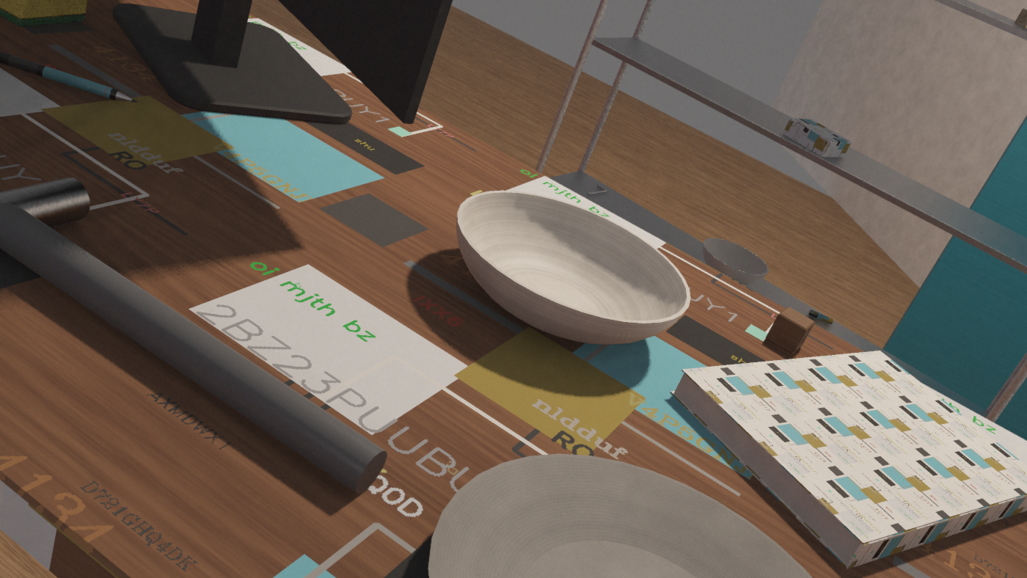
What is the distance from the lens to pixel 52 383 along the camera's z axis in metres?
0.49

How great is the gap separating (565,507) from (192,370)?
20.6 cm

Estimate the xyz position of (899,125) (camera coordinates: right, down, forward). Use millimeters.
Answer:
(1729, -734, 4479)

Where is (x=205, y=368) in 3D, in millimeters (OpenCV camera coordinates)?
(-158, 41, 512)

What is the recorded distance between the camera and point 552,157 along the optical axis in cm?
393.7

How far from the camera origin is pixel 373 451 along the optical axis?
49.0 centimetres

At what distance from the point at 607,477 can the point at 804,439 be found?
0.18 m

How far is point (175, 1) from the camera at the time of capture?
41.33 inches

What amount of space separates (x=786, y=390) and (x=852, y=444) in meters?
0.06

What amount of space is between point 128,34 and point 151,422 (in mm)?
538

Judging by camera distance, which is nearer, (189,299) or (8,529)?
(8,529)

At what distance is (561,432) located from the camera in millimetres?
607

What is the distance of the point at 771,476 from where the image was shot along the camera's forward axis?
632mm

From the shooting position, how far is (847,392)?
746mm

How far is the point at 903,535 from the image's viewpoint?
0.61 meters

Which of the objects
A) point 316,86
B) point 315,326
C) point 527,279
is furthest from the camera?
point 316,86

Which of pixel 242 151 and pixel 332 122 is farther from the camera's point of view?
pixel 332 122
